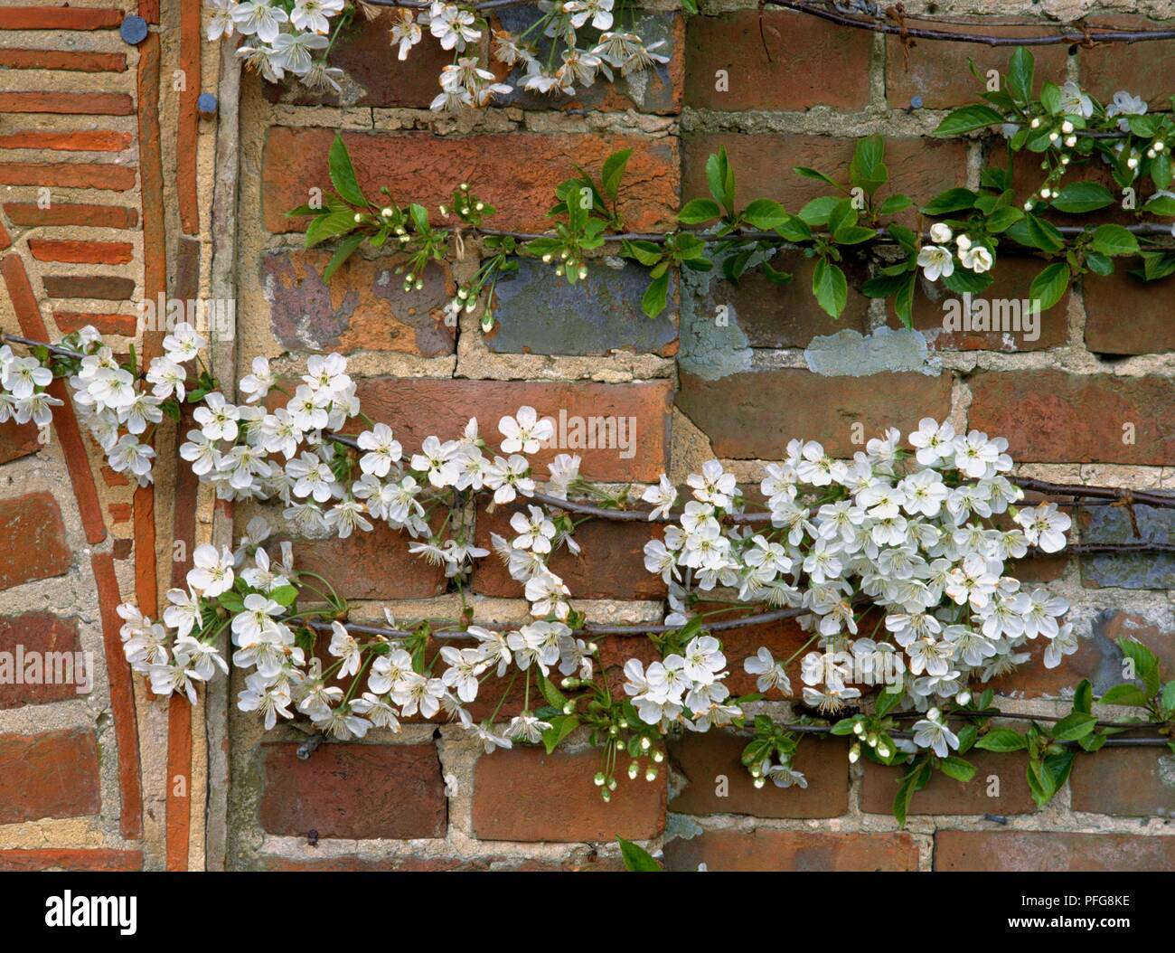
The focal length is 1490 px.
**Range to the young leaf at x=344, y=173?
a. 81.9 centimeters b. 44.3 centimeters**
a.

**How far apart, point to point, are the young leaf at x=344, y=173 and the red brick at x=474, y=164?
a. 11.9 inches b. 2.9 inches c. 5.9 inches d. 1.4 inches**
b.

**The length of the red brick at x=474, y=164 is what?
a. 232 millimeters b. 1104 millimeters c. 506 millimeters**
a.

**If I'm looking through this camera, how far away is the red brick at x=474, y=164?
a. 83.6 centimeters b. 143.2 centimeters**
a.

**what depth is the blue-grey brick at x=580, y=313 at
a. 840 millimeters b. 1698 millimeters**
a.

